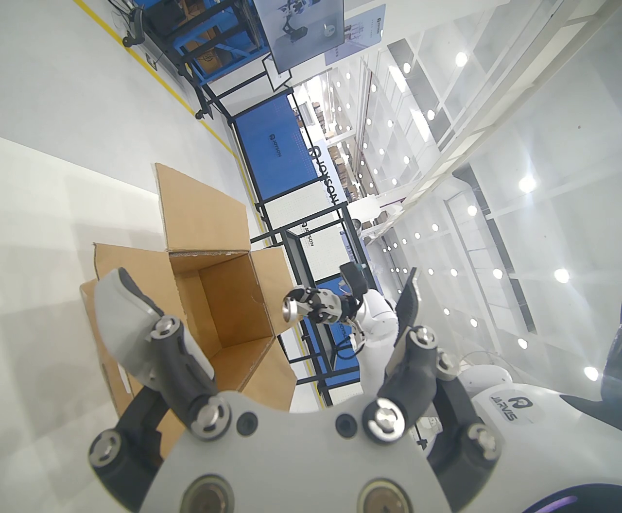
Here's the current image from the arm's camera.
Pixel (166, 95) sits 2.01 metres from the camera.
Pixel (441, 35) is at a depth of 3.48 metres.
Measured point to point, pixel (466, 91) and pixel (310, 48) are 3.06 metres apart.
